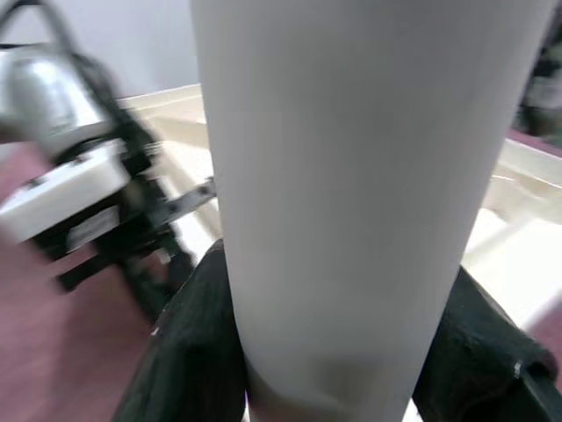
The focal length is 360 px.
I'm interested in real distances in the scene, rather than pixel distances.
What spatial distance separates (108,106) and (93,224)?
0.067m

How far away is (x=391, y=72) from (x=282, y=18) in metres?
0.016

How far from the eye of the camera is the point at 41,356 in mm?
220

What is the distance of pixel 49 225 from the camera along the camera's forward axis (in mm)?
136

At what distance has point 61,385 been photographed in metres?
0.206

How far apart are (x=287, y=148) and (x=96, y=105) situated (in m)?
0.161

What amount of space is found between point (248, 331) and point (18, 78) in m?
0.184

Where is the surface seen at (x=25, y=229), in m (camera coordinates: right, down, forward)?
(-0.097, 0.009, 0.132)

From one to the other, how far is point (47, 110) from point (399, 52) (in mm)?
177

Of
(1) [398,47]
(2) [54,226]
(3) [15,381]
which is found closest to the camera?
(1) [398,47]

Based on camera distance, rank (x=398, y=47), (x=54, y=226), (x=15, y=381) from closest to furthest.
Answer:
(x=398, y=47) → (x=54, y=226) → (x=15, y=381)

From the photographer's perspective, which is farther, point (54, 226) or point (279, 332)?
point (54, 226)

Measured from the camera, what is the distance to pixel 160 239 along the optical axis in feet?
0.669

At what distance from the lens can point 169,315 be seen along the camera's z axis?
58 mm

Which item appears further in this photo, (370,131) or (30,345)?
(30,345)

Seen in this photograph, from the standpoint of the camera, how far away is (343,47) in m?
0.046

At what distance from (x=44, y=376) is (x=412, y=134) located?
25.4 centimetres

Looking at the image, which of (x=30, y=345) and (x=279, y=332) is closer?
(x=279, y=332)

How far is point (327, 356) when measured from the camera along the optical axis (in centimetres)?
5.6

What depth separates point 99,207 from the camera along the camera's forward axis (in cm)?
15.4

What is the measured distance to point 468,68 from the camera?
4.4cm

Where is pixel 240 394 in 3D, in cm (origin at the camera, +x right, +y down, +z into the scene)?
(-0.7, 3.2, 6.0)

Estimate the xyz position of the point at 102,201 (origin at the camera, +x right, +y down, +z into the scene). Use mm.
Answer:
(-80, -2, 155)
